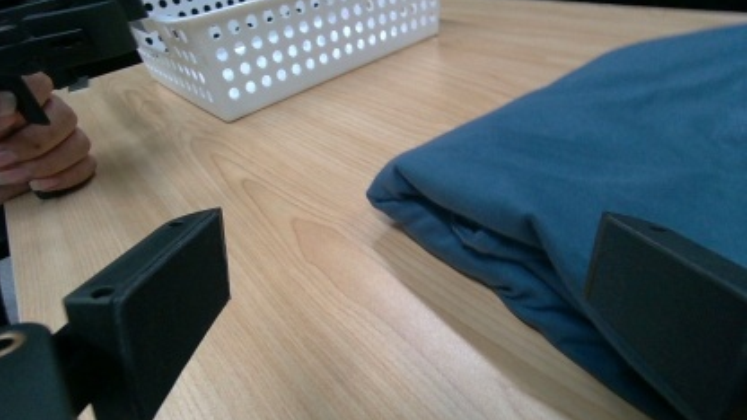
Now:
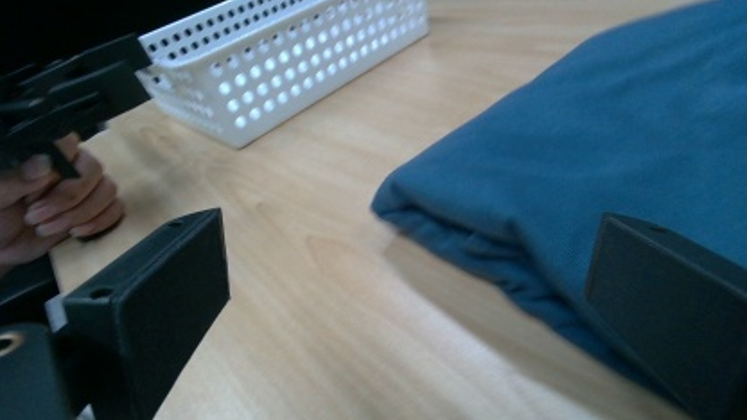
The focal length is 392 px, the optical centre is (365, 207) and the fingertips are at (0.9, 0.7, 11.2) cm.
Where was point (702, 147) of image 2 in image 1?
[728, 168]
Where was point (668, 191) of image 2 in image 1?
[694, 207]
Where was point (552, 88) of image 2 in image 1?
[568, 94]
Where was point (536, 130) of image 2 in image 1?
[551, 132]
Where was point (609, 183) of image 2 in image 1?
[631, 193]
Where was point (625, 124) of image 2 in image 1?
[647, 137]
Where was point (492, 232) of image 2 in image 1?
[504, 229]
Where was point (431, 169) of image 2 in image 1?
[440, 157]
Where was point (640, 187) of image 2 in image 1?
[664, 200]
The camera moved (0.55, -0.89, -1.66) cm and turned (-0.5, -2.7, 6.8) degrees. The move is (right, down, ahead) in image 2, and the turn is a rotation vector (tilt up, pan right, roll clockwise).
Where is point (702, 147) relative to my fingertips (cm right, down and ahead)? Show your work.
In image 1: (728, 168)
Lens distortion: small
Corrected for the turn = (728, 168) rotated by (0.5, 2.7, -6.8) degrees = (757, 117)
Shift in x = 757 − 702 = 55 px
Pixels from centre = 757 − 365 = 392 px
Depth = (focal length × move right − pixels from centre × move ahead) / shift = (392 × 0.55 − 392 × (-1.66)) / 55 = (215.6 − (-650.72)) / 55 = 866.32 / 55 = 15.8 cm
Right of the camera = (x − centre x) × depth / focal length = (702 − 365) × 15.8 / 392 = 13.6 cm
Down from the camera = (y − centre y) × depth / focal length = (147 − 207) × 15.8 / 392 = -2.4 cm
From the fingertips = (right, down, depth) − fingertips = (13.6, -2.4, 15.8) − (0.9, 0.7, 11.2) = (12.7, -3.1, 4.6) cm
Between the fingers? no
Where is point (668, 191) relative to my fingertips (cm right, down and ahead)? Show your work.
In image 1: (694, 207)
Lens distortion: small
Corrected for the turn = (694, 207) rotated by (0.5, 2.7, -6.8) degrees = (724, 162)
Shift in x = 724 − 668 = 56 px
Pixels from centre = 724 − 365 = 359 px
Depth = (focal length × move right − pixels from centre × move ahead) / shift = (392 × 0.55 − 359 × (-1.66)) / 56 = (215.6 − (-595.94)) / 56 = 811.54 / 56 = 14.5 cm
Right of the camera ≈ 11.4 cm
Down from the camera ≈ -0.6 cm
From the fingertips = (right, down, depth) − fingertips = (11.4, -0.6, 14.5) − (0.9, 0.7, 11.2) = (10.5, -1.3, 3.3) cm
Between the fingers? no
